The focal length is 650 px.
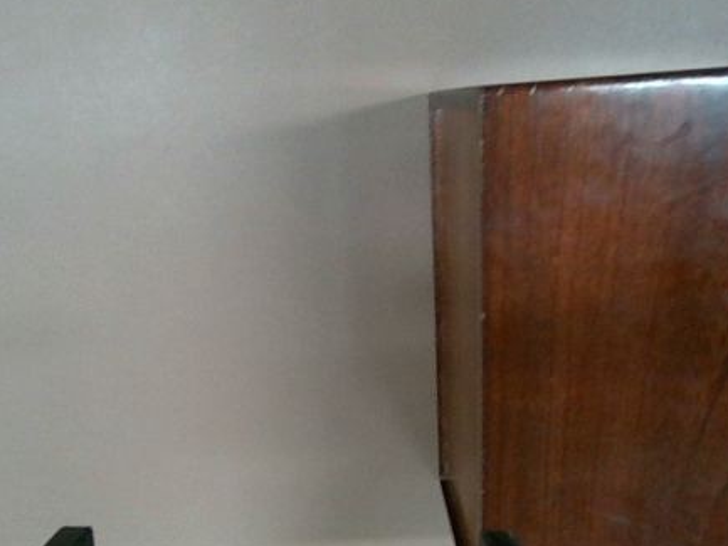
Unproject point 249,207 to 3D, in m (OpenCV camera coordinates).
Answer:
(-0.095, -0.053, 0.539)

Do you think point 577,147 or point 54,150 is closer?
point 577,147

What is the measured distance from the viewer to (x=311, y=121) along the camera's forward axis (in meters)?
0.523

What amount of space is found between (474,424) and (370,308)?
7.70 inches

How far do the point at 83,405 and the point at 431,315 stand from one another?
328 millimetres

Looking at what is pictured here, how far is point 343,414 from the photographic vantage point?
1.919 feet

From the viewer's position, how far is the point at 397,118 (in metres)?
0.524

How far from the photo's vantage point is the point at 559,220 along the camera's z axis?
0.331m

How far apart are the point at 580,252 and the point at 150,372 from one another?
0.395m

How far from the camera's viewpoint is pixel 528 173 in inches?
12.80

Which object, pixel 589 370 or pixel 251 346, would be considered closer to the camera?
pixel 589 370

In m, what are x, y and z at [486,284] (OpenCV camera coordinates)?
(0.062, 0.007, 0.338)

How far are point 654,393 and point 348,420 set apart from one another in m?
0.296

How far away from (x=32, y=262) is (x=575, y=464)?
0.458 m

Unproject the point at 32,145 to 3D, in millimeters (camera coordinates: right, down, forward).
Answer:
(-271, -104, 523)

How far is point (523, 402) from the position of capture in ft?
1.162

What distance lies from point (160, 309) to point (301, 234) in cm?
14.1

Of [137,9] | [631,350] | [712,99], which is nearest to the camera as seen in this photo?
[712,99]

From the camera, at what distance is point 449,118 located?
42.7 centimetres

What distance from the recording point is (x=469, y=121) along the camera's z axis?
0.351m

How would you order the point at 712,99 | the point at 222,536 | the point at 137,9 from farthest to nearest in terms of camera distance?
1. the point at 222,536
2. the point at 137,9
3. the point at 712,99

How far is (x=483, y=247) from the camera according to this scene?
0.334m

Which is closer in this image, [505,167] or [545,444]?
[505,167]
